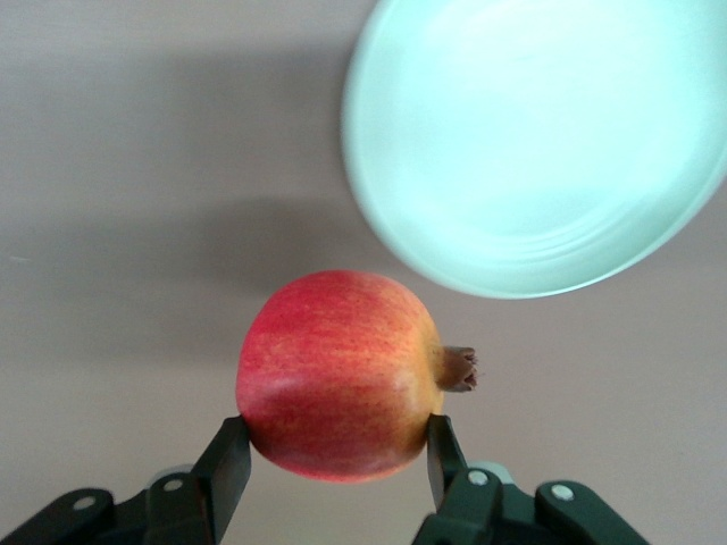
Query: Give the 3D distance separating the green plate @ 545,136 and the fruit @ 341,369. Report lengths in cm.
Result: 21.4
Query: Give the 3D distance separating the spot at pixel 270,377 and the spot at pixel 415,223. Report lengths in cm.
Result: 18.2
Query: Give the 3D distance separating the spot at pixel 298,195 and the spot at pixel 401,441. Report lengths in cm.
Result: 20.4
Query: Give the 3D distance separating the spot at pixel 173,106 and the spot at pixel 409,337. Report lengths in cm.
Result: 23.1
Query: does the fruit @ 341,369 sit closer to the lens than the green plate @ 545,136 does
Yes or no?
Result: yes
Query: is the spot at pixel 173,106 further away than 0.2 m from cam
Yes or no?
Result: yes
